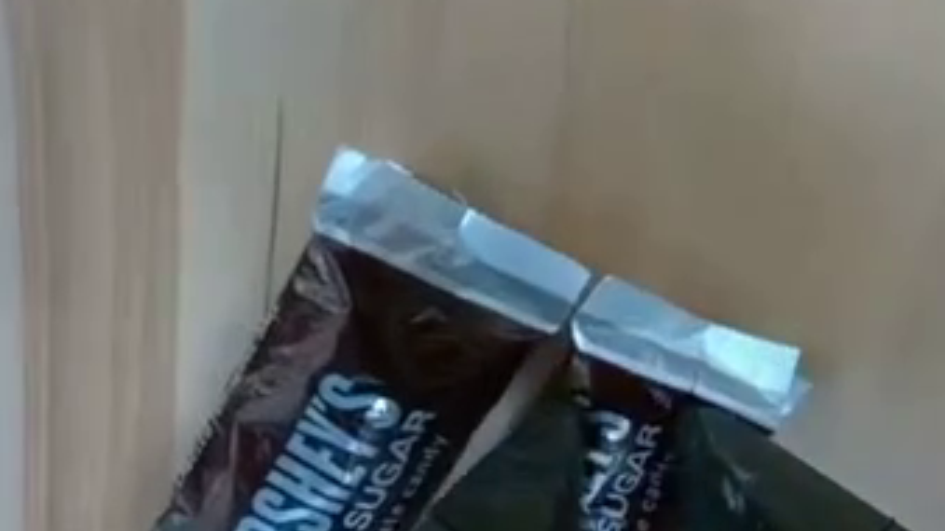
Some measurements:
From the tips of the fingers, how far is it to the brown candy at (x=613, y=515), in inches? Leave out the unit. 0.3
